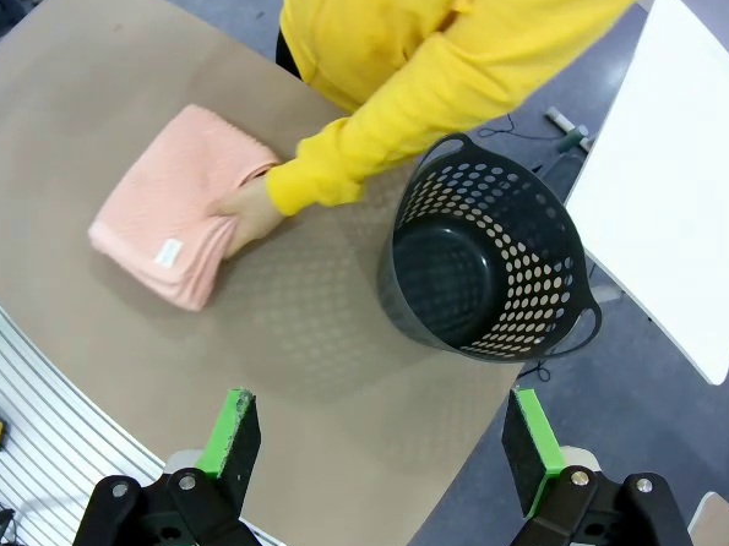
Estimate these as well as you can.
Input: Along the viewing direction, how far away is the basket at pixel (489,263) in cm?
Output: 66.8 centimetres
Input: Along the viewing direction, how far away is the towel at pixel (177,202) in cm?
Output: 56.4 centimetres
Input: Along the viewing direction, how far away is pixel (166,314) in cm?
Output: 58.8 centimetres
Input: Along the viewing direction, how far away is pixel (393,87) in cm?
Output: 46.5 centimetres
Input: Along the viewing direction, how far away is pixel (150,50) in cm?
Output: 66.0 centimetres
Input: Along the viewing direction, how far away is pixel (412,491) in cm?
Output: 60.2 centimetres
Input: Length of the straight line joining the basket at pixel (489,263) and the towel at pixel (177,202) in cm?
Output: 46.7 centimetres
